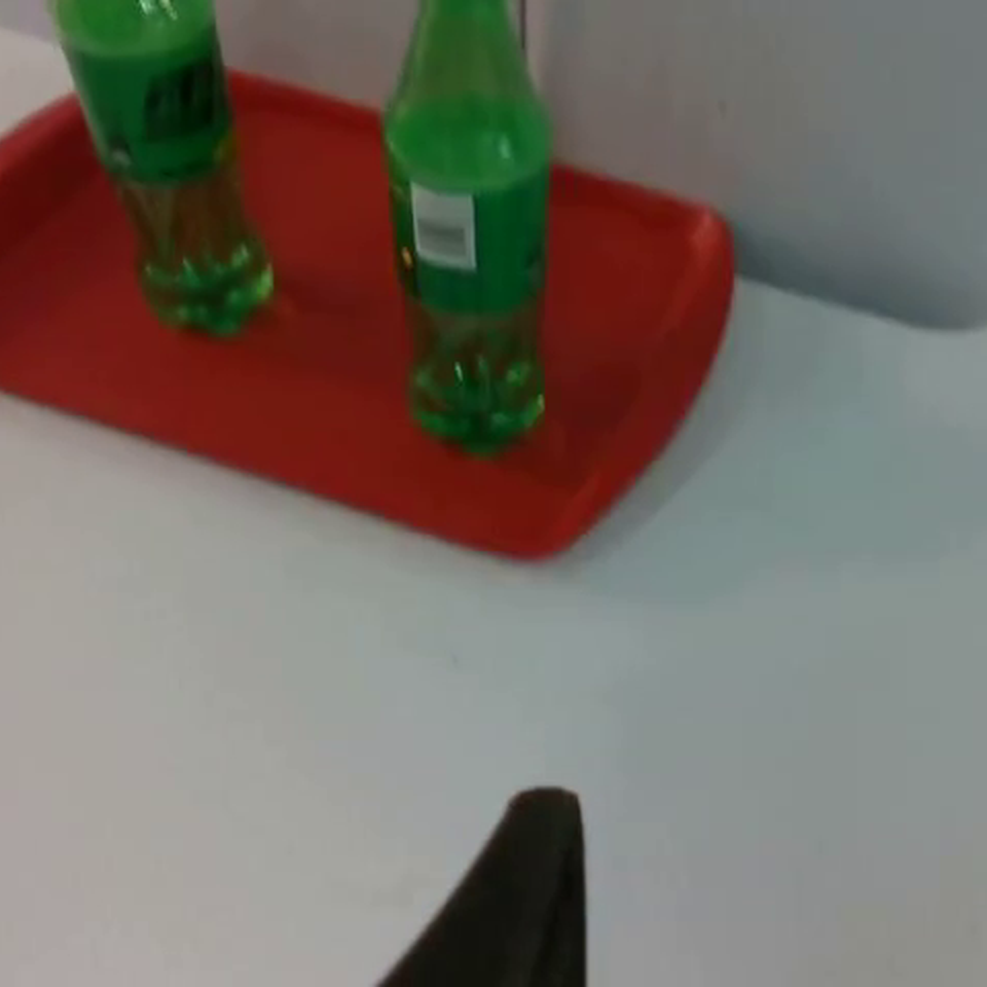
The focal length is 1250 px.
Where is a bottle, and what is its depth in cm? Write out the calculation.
Location: (142, 56)
Edges: (109, 174), (235, 146)
Size in pixels = √((235 - 109)² + (174 - 146)²) = 129 px
True size ≈ 5.4 cm
Depth = focal length × true size / size in pixels = 1250 × 5.4 / 129 = 52.3 cm
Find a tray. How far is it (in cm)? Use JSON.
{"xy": [295, 401], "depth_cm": 59.1}
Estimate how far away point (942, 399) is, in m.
0.627
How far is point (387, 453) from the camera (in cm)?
57.6
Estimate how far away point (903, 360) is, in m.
0.643
